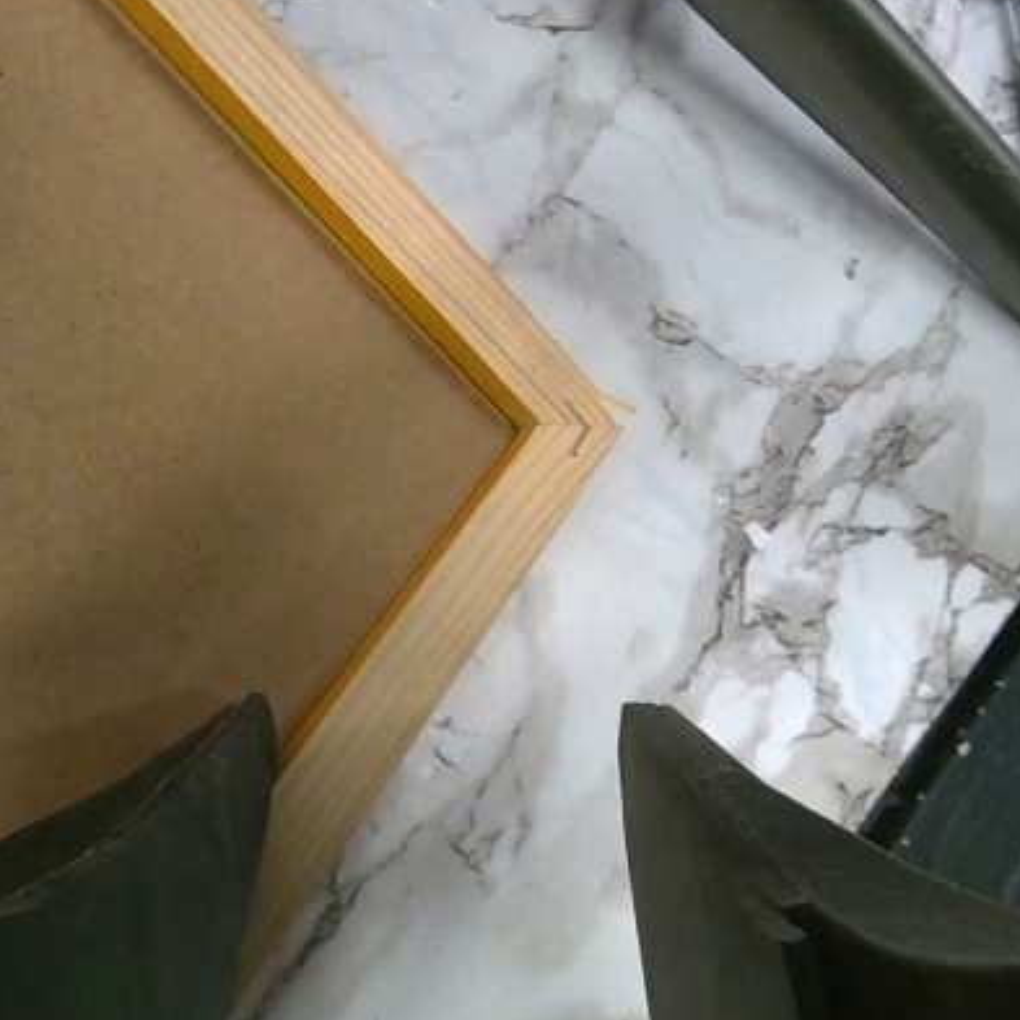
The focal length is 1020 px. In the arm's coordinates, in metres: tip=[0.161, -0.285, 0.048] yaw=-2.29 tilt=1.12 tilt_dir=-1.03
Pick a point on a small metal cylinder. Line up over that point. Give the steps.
Small metal cylinder: at (811, 27)
Going straight down, the gripper lands at: (368, 736)
Error right in the image ≈ 0.086 m
Error up in the image ≈ 0.151 m
Image right, in the arm's axes = (cos(yaw), sin(yaw)) = (cos(-2.29), sin(-2.29)) = (-0.659, -0.752)
Image up, in the arm's axes = (-sin(yaw), cos(yaw)) = (0.752, -0.659)
Move = error right × image right + error up × image up = 0.086 × (-0.659, -0.752) + 0.151 × (0.752, -0.659) = (0.057, -0.164) m
Goal = tip + move = (0.161, -0.285) + (0.057, -0.164) = (0.218, -0.449) m
Distance to move = √(0.057² + (-0.164)²) = 0.174 m
Lined up already (within 0.02 m)? 0.174 ≥ 0.02, so no
